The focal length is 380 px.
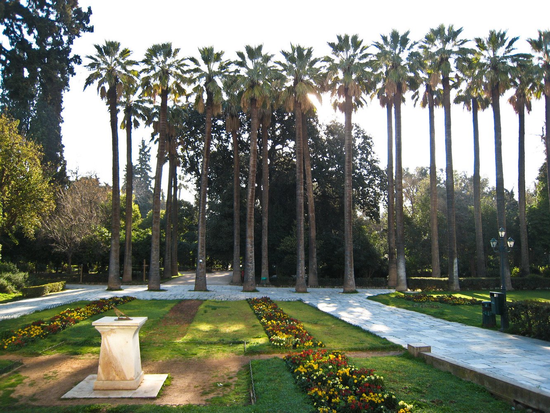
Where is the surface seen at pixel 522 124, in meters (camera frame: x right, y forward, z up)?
(20.79, 31.59, 6.91)

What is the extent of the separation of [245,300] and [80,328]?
32.4ft

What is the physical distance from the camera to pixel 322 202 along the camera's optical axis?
34.9 meters

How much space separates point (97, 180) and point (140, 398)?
37.4 meters

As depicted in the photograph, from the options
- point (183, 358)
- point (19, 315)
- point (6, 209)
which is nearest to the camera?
point (183, 358)

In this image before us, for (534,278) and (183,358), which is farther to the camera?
(534,278)

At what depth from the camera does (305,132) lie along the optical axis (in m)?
30.0

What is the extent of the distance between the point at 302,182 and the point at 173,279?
56.3ft

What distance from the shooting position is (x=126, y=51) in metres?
25.1

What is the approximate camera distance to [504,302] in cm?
1321

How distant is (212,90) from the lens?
25.4 metres

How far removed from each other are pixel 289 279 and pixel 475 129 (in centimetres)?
2011

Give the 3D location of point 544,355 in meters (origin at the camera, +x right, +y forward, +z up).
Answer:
(6.73, 9.41, -3.72)

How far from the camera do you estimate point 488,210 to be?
37.1 metres

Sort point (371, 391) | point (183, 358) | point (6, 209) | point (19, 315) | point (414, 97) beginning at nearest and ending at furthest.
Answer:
point (371, 391)
point (183, 358)
point (19, 315)
point (6, 209)
point (414, 97)

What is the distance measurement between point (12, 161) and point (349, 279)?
938 inches

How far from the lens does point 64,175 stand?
38125 millimetres

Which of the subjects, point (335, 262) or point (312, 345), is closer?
point (312, 345)

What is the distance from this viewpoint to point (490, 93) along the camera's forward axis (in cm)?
2855

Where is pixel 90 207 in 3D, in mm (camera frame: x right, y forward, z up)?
(-16073, 32781, -126)

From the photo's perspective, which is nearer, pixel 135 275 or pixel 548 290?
pixel 548 290

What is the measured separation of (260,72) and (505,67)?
17.6 meters

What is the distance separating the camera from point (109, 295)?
21.6 meters
